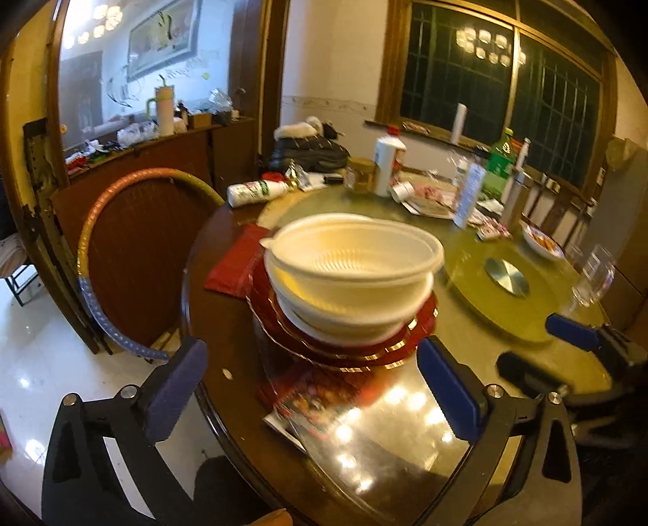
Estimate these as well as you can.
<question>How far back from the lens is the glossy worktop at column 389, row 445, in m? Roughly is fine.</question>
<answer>About 0.20 m</answer>
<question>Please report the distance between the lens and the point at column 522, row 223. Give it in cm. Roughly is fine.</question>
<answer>About 73 cm</answer>
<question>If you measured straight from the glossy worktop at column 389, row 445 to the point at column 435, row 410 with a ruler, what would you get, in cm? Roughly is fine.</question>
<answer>About 7 cm</answer>
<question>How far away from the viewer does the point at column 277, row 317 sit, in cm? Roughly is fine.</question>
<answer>About 22 cm</answer>
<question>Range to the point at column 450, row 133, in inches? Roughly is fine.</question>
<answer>About 56 in</answer>
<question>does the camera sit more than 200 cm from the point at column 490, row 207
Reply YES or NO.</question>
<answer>NO</answer>
